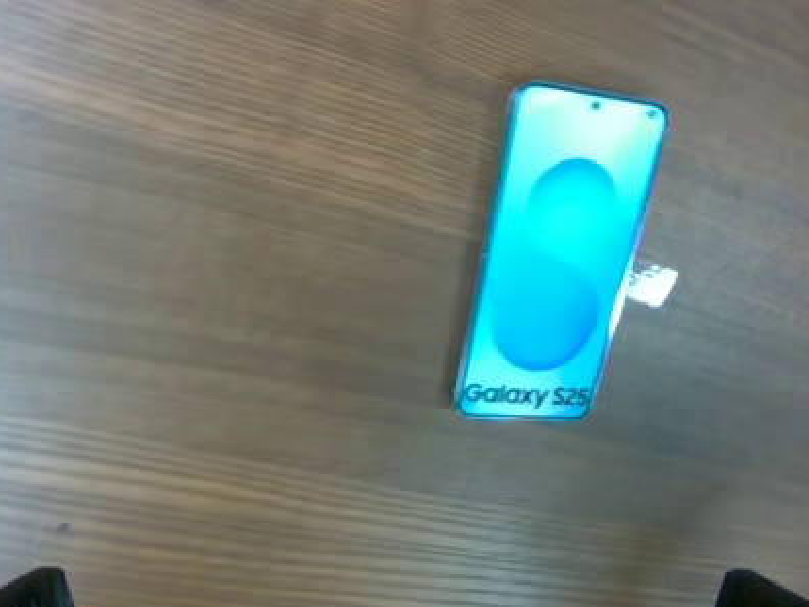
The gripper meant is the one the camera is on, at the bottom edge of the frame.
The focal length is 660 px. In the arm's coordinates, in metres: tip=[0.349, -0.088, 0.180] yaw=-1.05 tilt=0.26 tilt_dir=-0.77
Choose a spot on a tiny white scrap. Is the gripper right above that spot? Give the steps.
Tiny white scrap: pixel (650, 283)
Spot straight below the gripper: (282, 277)
Offset right in the image ≈ 0.170 m
Offset up in the image ≈ -0.011 m
Image right, in the arm's axes = (cos(yaw), sin(yaw)) = (cos(-1.05), sin(-1.05)) = (0.498, -0.867)
Image up, in the arm's axes = (-sin(yaw), cos(yaw)) = (0.867, 0.498)
Move = offset right * image right + offset up * image up = 0.170 * (0.498, -0.867) + (-0.011) * (0.867, 0.498) = (0.075, -0.153) m
New position = tip + move = (0.349, -0.088) + (0.075, -0.153) = (0.424, -0.241) m
Length of the move = sqrt(0.075^2 + (-0.153)^2) = 0.170 m
Lined up (within 0.02 m)? 0.170 >= 0.02, so no
